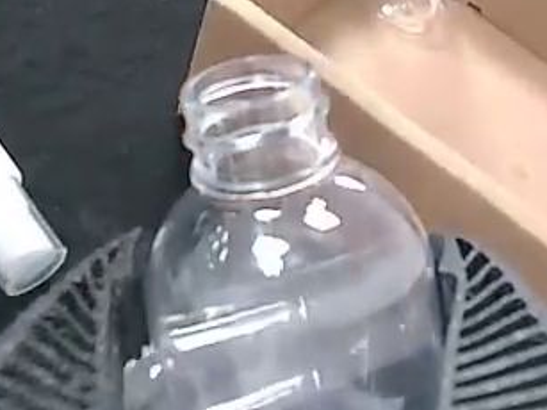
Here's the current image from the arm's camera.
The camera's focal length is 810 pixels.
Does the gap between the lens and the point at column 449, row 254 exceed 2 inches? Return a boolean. true
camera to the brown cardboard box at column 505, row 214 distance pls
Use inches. Close to 7.6 inches.
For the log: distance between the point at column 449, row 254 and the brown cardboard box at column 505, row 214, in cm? Approximately 8.0 centimeters.
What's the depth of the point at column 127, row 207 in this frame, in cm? About 23.3 centimeters from the camera.
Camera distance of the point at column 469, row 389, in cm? Somewhere near 9.5 centimeters.
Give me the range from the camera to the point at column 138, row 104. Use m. 0.255 meters, roughly.
